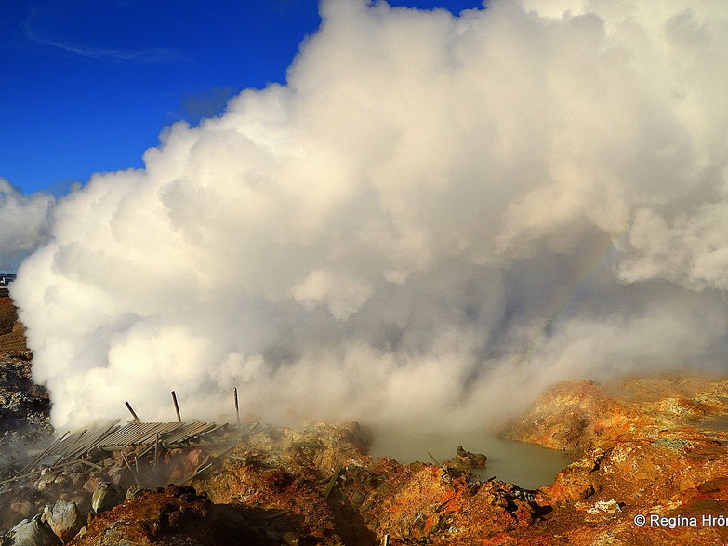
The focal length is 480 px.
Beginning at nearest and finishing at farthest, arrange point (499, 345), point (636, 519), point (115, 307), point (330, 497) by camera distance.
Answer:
point (636, 519)
point (330, 497)
point (115, 307)
point (499, 345)

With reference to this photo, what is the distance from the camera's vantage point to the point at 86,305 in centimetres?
1637

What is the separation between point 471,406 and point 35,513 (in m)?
12.1

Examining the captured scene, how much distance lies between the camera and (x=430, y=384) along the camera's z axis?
1665 centimetres

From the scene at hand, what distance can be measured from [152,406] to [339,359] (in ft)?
20.3

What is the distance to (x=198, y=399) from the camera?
14783mm

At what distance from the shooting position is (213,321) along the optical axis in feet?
53.6

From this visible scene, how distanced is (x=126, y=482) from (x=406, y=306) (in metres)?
12.2

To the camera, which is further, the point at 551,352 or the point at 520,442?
the point at 551,352

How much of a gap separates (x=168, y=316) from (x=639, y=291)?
62.2ft

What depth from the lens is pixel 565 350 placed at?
58.0 feet

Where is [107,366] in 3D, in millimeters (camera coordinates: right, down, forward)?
(-8675, 3183, 16078)

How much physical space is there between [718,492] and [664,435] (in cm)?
365

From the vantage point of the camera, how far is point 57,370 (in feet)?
52.6

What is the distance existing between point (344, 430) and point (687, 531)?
8094 millimetres

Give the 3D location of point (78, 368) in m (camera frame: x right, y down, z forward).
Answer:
(-9.60, 3.23, 15.97)

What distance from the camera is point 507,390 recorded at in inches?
643

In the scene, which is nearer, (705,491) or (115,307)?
(705,491)

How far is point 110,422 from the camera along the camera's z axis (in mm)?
13926

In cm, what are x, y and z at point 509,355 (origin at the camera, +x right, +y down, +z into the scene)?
(553, 316, 1853)

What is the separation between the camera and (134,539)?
677 centimetres

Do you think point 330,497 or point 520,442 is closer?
point 330,497

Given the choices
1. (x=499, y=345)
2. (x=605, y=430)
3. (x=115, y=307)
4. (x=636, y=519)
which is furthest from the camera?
(x=499, y=345)
